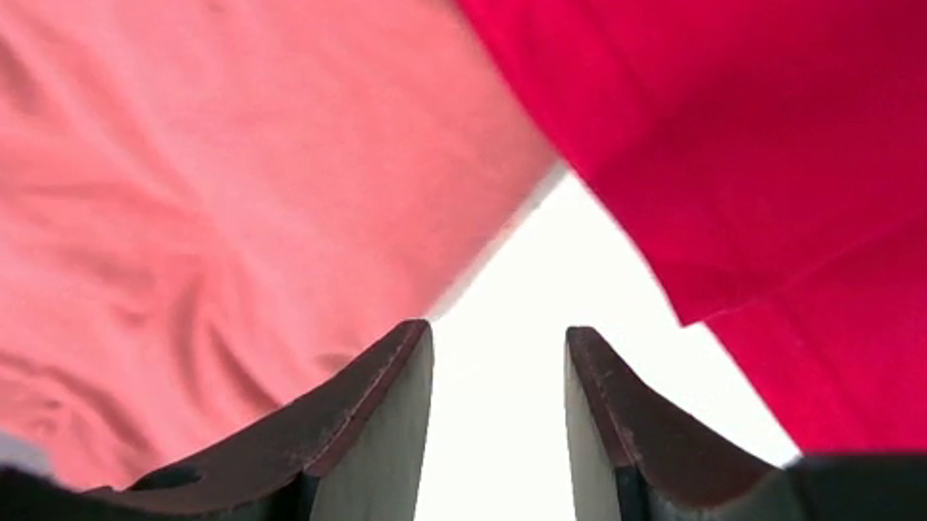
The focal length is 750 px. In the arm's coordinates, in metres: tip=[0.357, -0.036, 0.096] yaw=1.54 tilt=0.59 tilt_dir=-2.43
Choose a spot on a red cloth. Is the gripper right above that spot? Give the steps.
Red cloth: at (826, 24)
Spot straight below the gripper: (613, 207)
Gap right in the picture ≈ 0.046 m
Gap up in the picture ≈ 0.052 m
Picture right, in the arm's axes = (cos(yaw), sin(yaw)) = (cos(1.54), sin(1.54)) = (0.031, 1.000)
Picture up, in the arm's axes = (-sin(yaw), cos(yaw)) = (-1.000, 0.031)
Move = gap right × picture right + gap up × picture up = 0.046 × (0.031, 1.000) + 0.052 × (-1.000, 0.031) = (-0.051, 0.048) m
Target = tip + move = (0.357, -0.036) + (-0.051, 0.048) = (0.306, 0.012) m
Length of the move = √((-0.051)² + 0.048²) = 0.070 m
Lined up (within 0.02 m)? 0.070 ≥ 0.02, so no
